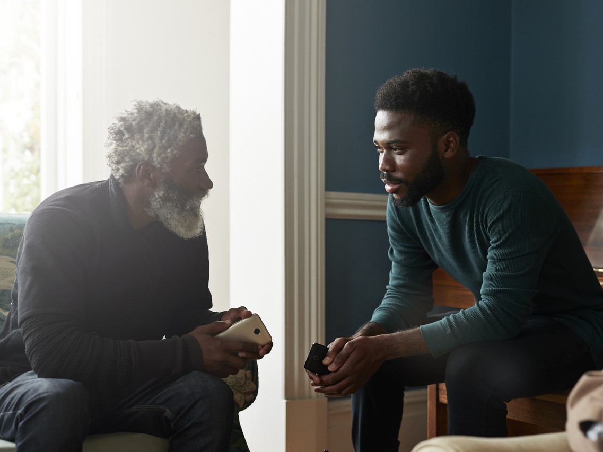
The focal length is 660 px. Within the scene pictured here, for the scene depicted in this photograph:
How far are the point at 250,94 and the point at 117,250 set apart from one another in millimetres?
1126

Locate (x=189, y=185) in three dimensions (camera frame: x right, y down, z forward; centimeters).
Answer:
(-28, -10, 166)

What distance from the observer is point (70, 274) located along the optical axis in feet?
4.61

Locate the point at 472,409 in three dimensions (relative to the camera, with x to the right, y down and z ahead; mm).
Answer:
(400, 428, 1548)

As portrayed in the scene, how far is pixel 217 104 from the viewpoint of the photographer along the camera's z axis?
10.3 feet

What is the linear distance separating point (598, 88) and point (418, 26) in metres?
0.76

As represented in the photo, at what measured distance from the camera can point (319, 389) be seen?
5.58ft

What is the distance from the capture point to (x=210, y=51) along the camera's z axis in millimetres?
3123

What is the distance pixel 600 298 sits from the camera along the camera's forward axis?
174 centimetres

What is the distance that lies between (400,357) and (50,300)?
910mm

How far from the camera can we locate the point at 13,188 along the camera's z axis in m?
2.79

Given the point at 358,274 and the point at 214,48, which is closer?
the point at 358,274

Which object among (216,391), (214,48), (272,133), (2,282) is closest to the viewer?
(216,391)

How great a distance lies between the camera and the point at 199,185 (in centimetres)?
168

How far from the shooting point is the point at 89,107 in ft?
9.14

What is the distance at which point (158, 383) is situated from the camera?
5.01 ft

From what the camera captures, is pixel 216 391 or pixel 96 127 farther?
pixel 96 127

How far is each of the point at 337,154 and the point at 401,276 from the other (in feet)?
2.13

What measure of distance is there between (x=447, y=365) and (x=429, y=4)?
165 cm

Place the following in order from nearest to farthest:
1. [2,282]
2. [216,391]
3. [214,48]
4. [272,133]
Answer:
[216,391], [2,282], [272,133], [214,48]

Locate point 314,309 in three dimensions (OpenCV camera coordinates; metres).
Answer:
(0.05, 0.30, 2.38)

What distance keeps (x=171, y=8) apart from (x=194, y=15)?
0.38 feet
